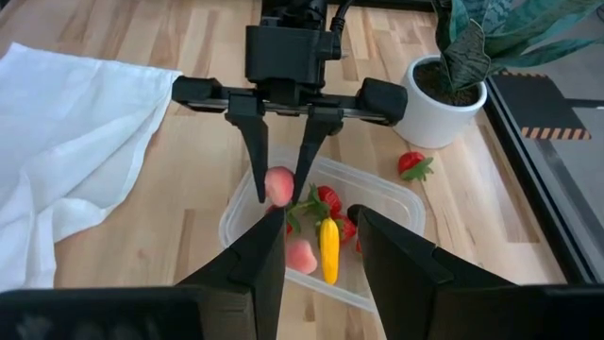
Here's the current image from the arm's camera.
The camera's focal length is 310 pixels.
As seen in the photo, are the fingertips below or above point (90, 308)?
Above.
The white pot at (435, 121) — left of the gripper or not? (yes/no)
No.
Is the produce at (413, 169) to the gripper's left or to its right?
Right.
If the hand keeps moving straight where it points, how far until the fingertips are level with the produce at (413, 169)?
23.8 centimetres.
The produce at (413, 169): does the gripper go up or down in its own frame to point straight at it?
Down.
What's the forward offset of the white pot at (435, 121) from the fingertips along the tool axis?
26.6 centimetres.
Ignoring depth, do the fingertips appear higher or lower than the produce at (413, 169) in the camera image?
Lower.
